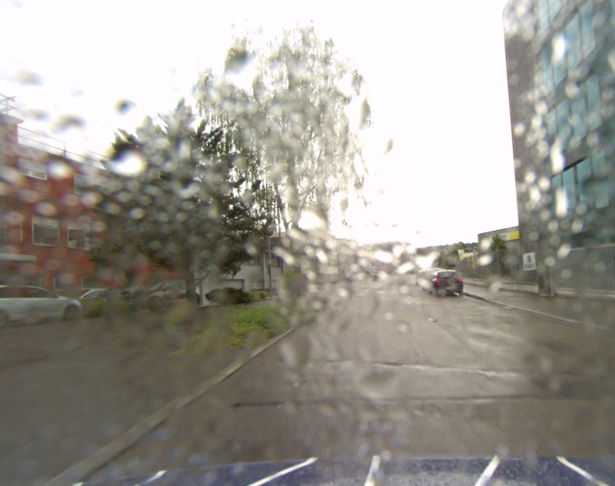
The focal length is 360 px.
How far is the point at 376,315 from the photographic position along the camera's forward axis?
540 inches

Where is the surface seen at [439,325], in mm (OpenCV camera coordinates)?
(4034, 2477, 10096)

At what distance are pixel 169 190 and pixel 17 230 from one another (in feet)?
34.6

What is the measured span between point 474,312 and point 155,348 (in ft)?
33.2

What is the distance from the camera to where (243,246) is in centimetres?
1534

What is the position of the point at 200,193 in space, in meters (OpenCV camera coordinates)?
(-4.04, -1.92, 15.86)

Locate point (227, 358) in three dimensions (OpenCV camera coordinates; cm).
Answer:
(-147, 227, 728)

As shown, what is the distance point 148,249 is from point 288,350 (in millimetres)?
7097

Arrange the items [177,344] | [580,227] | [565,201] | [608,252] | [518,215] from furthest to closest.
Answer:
[518,215] → [565,201] → [580,227] → [608,252] → [177,344]

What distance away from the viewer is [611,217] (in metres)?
15.2

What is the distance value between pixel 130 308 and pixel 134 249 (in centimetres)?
538

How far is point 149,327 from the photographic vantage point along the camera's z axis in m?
12.0

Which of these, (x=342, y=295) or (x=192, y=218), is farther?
(x=342, y=295)

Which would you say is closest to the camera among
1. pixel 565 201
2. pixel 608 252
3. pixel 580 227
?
pixel 608 252

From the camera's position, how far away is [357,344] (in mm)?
8087

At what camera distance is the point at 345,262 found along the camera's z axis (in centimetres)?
7830

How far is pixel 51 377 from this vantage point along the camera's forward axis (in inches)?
263

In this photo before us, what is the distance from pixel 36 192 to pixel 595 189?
3060 cm

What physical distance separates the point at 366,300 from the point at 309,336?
11116 millimetres

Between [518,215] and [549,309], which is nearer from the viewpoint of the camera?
[549,309]

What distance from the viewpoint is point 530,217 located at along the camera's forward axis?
23.0 meters

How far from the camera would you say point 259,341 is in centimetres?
852

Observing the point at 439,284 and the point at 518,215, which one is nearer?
the point at 439,284
